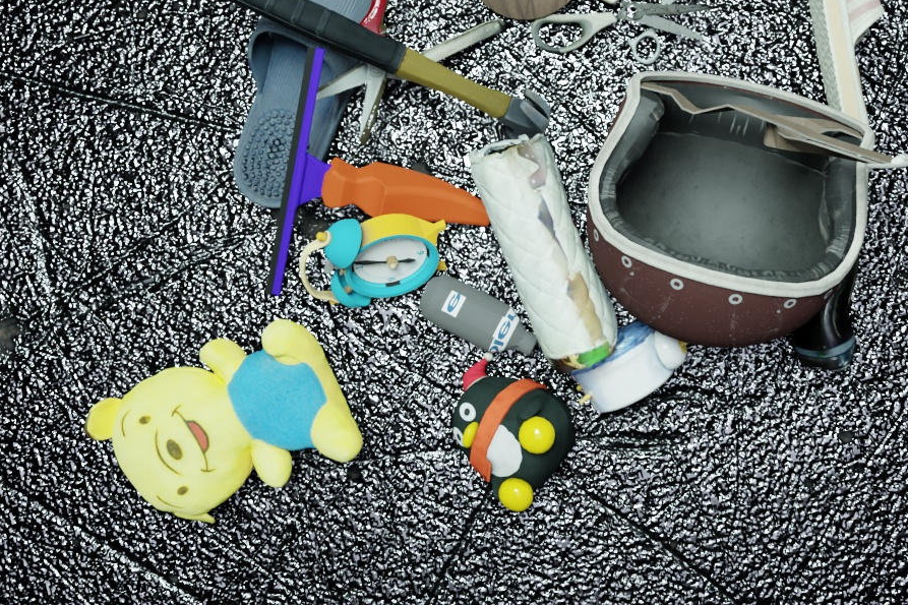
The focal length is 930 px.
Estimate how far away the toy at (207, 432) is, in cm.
83.5
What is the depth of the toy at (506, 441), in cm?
82.4
